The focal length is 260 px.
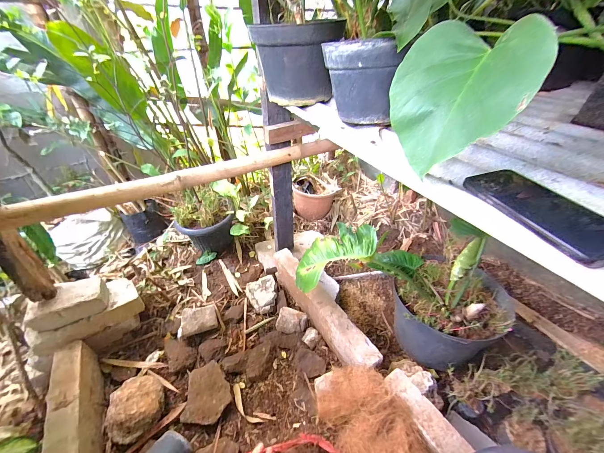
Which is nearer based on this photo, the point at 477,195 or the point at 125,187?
the point at 477,195

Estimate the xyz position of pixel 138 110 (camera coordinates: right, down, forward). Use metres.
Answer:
(-0.719, -0.511, 1.143)

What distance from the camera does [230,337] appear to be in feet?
3.31

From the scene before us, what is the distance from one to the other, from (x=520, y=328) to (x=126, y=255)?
1.78 m

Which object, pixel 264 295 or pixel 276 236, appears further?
pixel 276 236

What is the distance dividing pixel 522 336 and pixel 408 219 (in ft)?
2.46

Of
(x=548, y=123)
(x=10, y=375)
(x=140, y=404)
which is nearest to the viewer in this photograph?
(x=548, y=123)

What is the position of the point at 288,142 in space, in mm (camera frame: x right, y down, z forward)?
(-52, -330, 1025)

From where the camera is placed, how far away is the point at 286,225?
1.22 metres

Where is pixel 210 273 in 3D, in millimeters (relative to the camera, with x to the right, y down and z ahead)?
(-437, 225, 1244)

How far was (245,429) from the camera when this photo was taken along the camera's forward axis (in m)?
0.77

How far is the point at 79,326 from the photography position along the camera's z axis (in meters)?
0.85

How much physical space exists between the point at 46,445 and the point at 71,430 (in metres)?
0.05

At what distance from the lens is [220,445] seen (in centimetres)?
72.9

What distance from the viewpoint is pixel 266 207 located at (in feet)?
5.19

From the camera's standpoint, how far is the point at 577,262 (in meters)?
0.25

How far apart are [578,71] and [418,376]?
1.04 metres

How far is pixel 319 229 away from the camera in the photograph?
5.068 ft

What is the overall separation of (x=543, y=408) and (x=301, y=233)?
1098 millimetres

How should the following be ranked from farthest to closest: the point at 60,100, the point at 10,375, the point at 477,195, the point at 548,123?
the point at 60,100 > the point at 10,375 > the point at 548,123 > the point at 477,195

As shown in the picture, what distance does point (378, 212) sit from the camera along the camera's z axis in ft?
5.09

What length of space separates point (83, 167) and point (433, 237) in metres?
2.10

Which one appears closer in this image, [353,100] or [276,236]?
[353,100]
